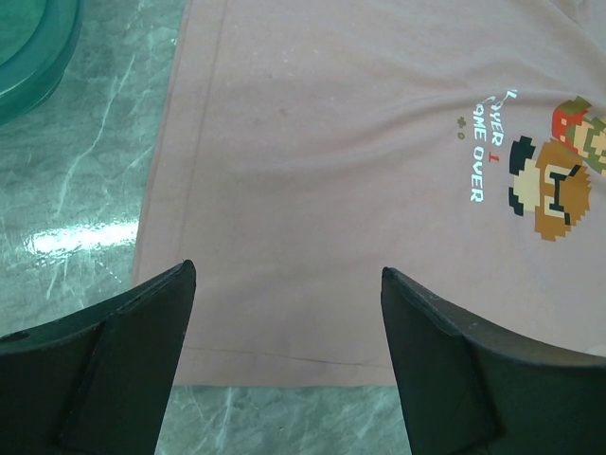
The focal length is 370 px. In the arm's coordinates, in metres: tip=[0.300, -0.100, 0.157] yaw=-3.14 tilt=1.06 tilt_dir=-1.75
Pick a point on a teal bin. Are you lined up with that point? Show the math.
Teal bin: pixel (39, 28)
Spot straight below the gripper: (237, 278)
Error right in the image ≈ -0.119 m
Error up in the image ≈ 0.126 m
Image right, in the arm's axes = (cos(yaw), sin(yaw)) = (cos(-3.14), sin(-3.14)) = (-1.000, -0.002)
Image up, in the arm's axes = (-sin(yaw), cos(yaw)) = (0.002, -1.000)
Move = error right × image right + error up × image up = -0.119 × (-1.000, -0.002) + 0.126 × (0.002, -1.000) = (0.119, -0.126) m
New position = tip + move = (0.300, -0.100) + (0.119, -0.126) = (0.419, -0.226) m
Length of the move = √(0.119² + (-0.126)²) = 0.173 m
Lined up (within 0.02 m)? 0.173 ≥ 0.02, so no
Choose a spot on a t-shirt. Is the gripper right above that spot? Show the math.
T-shirt: pixel (346, 139)
Spot straight below the gripper: (237, 278)
Error right in the image ≈ 0.089 m
Error up in the image ≈ 0.122 m
Image right, in the arm's axes = (cos(yaw), sin(yaw)) = (cos(-3.14), sin(-3.14)) = (-1.000, -0.002)
Image up, in the arm's axes = (-sin(yaw), cos(yaw)) = (0.002, -1.000)
Move = error right × image right + error up × image up = 0.089 × (-1.000, -0.002) + 0.122 × (0.002, -1.000) = (-0.089, -0.122) m
New position = tip + move = (0.300, -0.100) + (-0.089, -0.122) = (0.211, -0.222) m
Length of the move = √((-0.089)² + (-0.122)²) = 0.151 m
Lined up (within 0.02 m)? 0.151 ≥ 0.02, so no
